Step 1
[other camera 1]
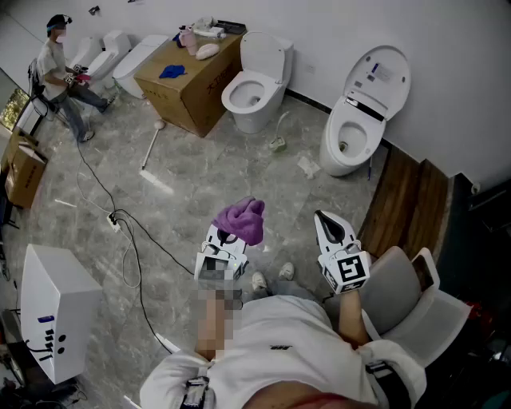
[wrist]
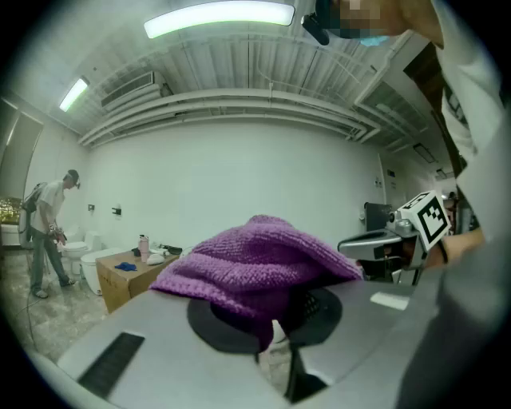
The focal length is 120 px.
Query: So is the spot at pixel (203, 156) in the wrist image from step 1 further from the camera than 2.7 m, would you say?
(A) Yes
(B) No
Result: (B) No
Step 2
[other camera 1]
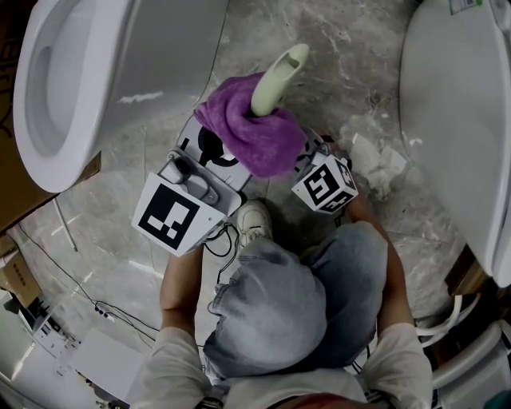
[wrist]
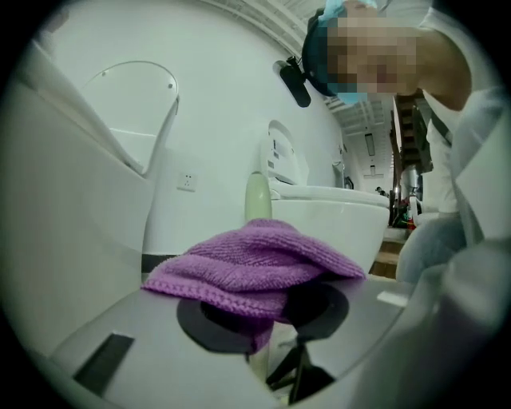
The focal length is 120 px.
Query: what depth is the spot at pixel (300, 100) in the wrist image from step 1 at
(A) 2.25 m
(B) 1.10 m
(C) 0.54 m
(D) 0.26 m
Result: (B) 1.10 m
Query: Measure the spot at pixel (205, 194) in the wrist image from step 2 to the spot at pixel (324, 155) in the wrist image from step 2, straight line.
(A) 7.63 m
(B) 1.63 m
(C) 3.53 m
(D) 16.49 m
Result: (B) 1.63 m
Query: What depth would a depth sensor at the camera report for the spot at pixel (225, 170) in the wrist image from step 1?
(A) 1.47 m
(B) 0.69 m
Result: (A) 1.47 m
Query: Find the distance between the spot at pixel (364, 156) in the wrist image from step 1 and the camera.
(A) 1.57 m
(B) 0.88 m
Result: (A) 1.57 m
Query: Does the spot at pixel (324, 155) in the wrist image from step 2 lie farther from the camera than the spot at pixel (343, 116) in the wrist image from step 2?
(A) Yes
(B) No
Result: (B) No
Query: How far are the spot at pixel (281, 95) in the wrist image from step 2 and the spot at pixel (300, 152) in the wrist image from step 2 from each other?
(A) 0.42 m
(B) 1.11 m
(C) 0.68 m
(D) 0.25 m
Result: (C) 0.68 m
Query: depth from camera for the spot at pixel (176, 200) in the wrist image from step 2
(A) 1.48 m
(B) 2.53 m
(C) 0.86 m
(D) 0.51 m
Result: (D) 0.51 m
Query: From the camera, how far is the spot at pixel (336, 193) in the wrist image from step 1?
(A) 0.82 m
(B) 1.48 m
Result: (B) 1.48 m
